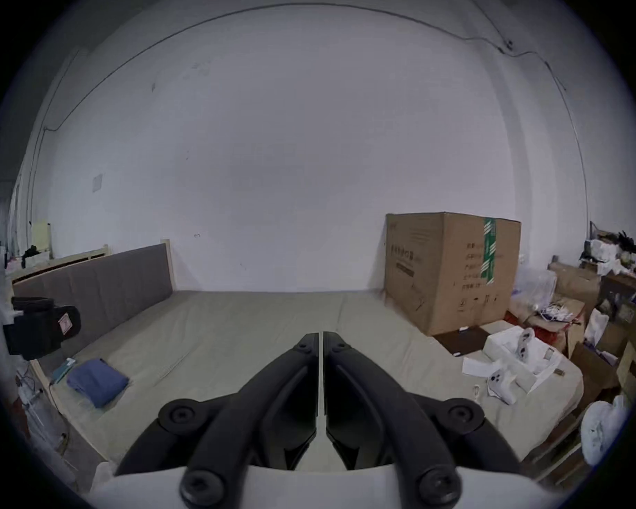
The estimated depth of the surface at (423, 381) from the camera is 44cm.
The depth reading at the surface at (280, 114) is 106cm.
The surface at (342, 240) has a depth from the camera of 121cm.
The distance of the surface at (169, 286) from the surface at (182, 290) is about 11cm.
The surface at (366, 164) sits 113cm from the camera.
